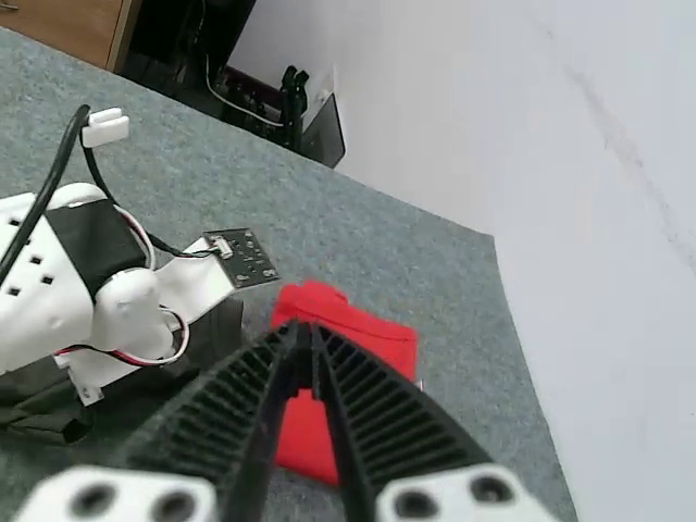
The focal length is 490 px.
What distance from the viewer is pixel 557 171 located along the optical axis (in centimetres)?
69.6

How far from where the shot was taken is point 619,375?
0.55 metres

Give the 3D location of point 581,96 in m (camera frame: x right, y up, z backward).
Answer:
(0.331, 0.221, -0.686)

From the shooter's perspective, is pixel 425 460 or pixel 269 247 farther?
pixel 269 247

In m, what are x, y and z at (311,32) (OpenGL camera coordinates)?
(-0.098, 0.724, -1.604)

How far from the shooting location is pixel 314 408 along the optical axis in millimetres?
406

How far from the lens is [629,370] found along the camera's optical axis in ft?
1.76

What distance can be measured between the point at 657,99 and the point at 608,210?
137 millimetres

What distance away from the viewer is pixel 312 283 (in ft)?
1.60

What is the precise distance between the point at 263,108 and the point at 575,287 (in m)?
1.36

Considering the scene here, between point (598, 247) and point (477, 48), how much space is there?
1.668 ft

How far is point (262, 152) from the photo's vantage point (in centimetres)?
60.3

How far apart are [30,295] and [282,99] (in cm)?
167.5

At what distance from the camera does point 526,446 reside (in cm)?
55.7

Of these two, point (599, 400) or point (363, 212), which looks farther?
point (363, 212)

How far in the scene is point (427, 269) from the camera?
0.65m

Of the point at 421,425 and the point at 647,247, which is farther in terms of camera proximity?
the point at 647,247
